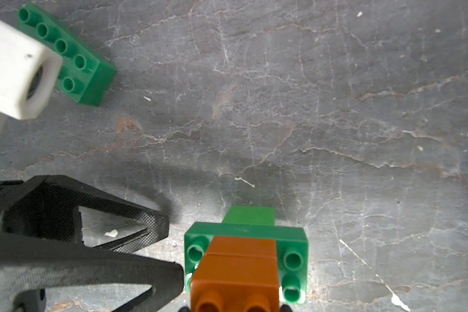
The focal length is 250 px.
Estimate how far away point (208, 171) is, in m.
0.181
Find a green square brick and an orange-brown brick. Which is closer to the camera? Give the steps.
Green square brick: at (291, 240), depth ≈ 12.1 cm
Orange-brown brick: at (235, 284), depth ≈ 8.5 cm
Comparison: 8.5 < 12.1
Answer: orange-brown brick
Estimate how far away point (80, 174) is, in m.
0.197
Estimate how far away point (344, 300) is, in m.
0.179
